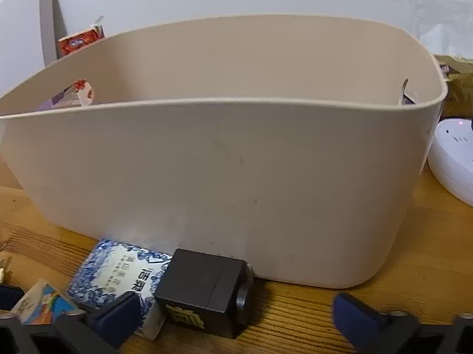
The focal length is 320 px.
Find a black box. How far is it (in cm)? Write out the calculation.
Pixel: (202, 290)
Edge pixels: (159, 282), (250, 302)
Apparent size = sqrt((250 - 159)^2 + (302 - 282)^2) = 93 px
Physical size: about 4.7 cm
Depth = focal length * physical size / apparent size = 320 * 4.7 / 93 = 16.2 cm
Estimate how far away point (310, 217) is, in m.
0.125
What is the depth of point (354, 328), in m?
0.107
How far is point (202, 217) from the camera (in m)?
0.143
